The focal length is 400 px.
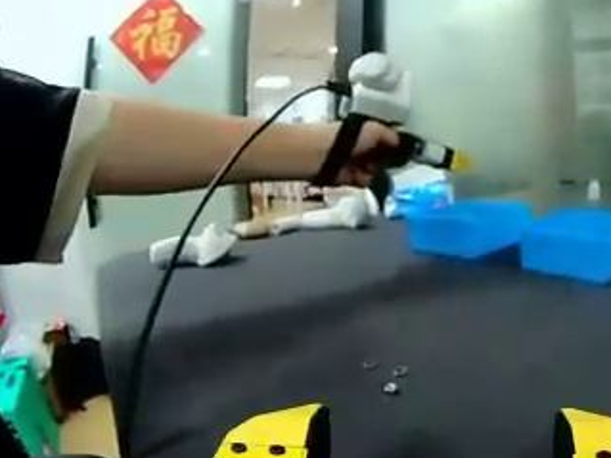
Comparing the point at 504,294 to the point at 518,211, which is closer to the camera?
the point at 504,294

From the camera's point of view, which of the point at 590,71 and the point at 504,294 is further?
the point at 590,71

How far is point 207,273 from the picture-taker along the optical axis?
0.529 m

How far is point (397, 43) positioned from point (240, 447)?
3.264 ft

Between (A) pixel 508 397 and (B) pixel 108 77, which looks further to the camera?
(B) pixel 108 77

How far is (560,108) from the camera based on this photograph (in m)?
0.580

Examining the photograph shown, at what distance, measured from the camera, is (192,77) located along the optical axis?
5.558 ft

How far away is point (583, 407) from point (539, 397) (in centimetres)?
2.6

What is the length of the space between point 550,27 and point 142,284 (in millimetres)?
768

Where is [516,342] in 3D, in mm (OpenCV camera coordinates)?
(143, 82, 249)

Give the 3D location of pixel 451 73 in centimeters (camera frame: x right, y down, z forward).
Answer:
(29.5, -33.6, 78.2)

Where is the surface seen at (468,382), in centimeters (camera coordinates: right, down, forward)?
(9.1, 9.2, 21.3)

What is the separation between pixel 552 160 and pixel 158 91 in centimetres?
158.3

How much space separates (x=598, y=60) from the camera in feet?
1.629

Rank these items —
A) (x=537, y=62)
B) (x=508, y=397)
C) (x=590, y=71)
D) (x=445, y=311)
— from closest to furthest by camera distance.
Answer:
(x=508, y=397)
(x=445, y=311)
(x=590, y=71)
(x=537, y=62)

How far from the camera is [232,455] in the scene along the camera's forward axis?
8.5 cm

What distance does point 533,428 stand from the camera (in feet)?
0.516

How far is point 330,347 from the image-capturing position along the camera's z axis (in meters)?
0.289

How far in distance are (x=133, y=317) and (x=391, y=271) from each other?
0.966ft

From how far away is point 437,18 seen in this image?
78.9 cm

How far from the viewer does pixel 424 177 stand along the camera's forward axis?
2.611 feet

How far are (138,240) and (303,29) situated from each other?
3.605 ft

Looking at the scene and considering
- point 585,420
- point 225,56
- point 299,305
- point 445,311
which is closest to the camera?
point 585,420
